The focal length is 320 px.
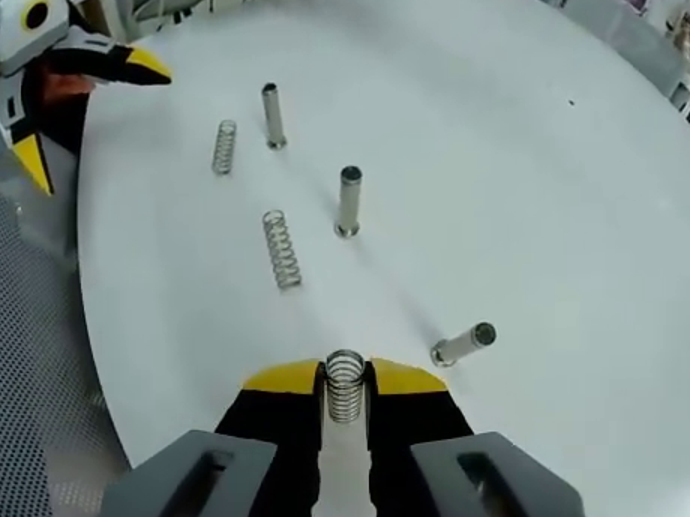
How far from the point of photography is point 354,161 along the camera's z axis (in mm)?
248

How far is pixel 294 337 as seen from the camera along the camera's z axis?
0.185 meters

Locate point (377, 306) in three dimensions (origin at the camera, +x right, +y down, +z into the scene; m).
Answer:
(0.020, 0.030, 0.197)

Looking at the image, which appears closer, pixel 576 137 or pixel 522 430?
pixel 522 430

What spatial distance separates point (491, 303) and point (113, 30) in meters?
2.438

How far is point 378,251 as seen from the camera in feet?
0.700

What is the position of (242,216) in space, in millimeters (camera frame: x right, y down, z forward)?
(-74, -30, 220)

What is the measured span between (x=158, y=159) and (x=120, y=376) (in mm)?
189

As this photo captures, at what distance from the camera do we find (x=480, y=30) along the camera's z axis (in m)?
0.404

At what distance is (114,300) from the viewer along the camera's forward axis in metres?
0.184

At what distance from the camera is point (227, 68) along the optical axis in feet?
1.017

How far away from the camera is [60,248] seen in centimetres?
19.4

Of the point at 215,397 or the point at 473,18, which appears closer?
the point at 215,397

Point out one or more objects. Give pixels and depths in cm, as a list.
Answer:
- leaning pin (464, 345): 14.4 cm

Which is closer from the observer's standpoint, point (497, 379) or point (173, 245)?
point (497, 379)

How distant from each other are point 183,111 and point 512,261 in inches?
13.18

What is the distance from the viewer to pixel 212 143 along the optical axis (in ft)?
0.830

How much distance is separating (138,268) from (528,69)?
0.536m
